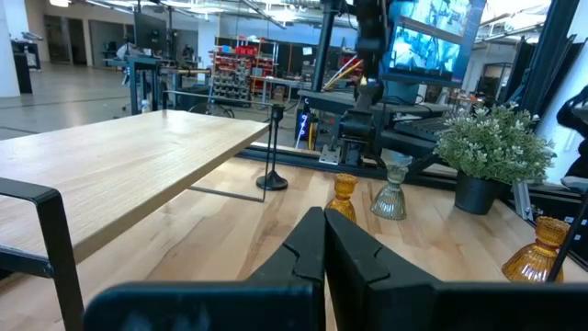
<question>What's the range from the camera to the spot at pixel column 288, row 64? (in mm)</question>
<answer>Relative to the camera, the spot at pixel column 288, row 64 sits at a depth of 3288 millimeters.</answer>
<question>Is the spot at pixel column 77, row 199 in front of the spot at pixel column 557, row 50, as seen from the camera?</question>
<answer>yes</answer>
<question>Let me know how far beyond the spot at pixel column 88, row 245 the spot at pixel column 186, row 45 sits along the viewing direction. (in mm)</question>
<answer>Along the viewing axis, the spot at pixel column 186, row 45 lies beyond the spot at pixel column 88, row 245 by 3144 millimeters.</answer>
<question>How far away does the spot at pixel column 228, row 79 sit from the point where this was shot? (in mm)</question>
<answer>The spot at pixel column 228, row 79 is at a depth of 3261 millimeters.</answer>
